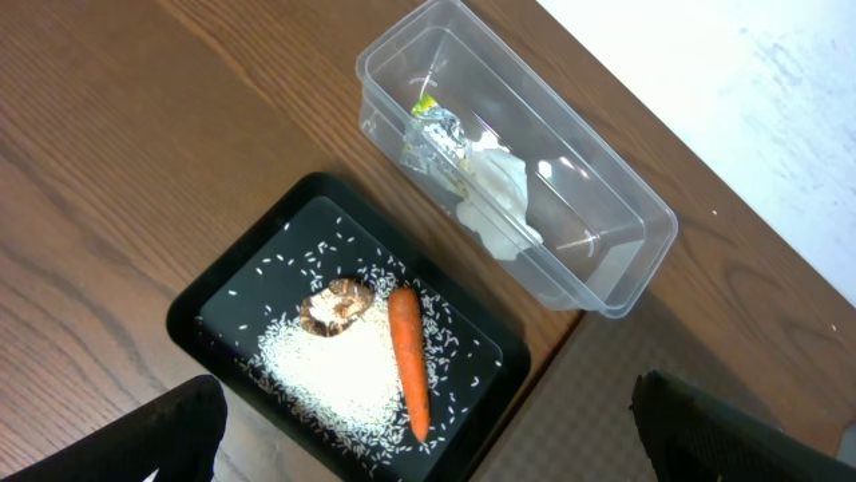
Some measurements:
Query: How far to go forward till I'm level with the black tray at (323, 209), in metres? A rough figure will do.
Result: Looks like 0.32 metres.
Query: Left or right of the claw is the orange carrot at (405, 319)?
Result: For the orange carrot at (405, 319), it's left.
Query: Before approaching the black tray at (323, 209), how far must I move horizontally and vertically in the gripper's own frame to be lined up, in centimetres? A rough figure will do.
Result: The in-plane displacement from the gripper axis to the black tray at (323, 209) amounts to 10 centimetres to the left and 8 centimetres down.
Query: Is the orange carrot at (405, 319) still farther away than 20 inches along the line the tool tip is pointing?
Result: no
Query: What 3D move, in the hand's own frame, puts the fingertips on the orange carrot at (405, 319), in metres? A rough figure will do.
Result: It's 0.02 metres to the left, 0.16 metres down and 0.25 metres forward.
